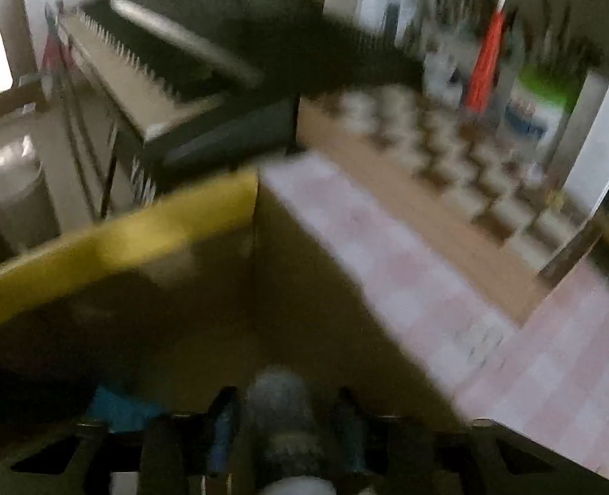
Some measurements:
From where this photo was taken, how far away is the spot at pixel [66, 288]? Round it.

The camera is 0.14m from the spot at pixel [66, 288].

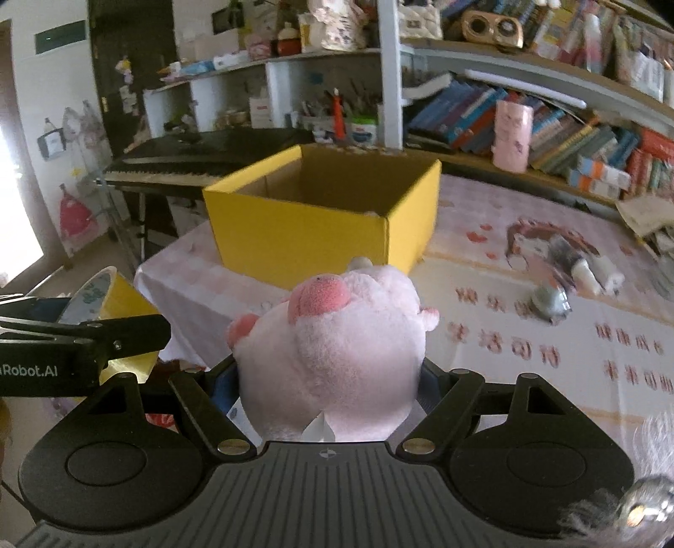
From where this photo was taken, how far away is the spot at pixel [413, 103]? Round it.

The camera is 0.70m from the spot at pixel [413, 103].

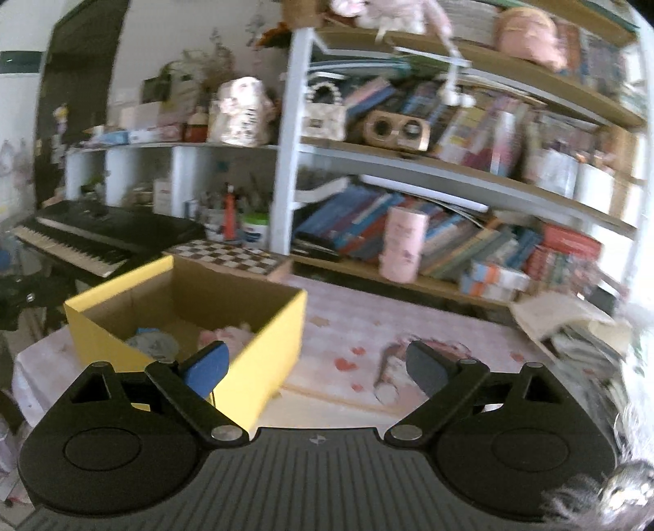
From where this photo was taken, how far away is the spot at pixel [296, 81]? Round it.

The camera is 0.60m from the spot at pixel [296, 81].

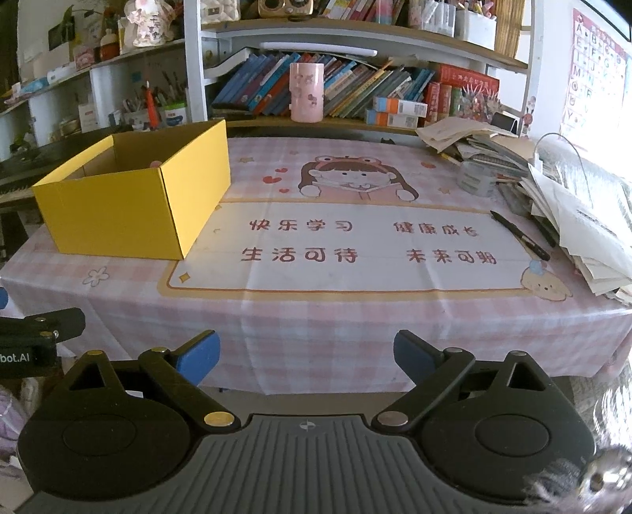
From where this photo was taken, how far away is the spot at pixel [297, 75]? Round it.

The camera is 0.62m from the spot at pixel [297, 75].

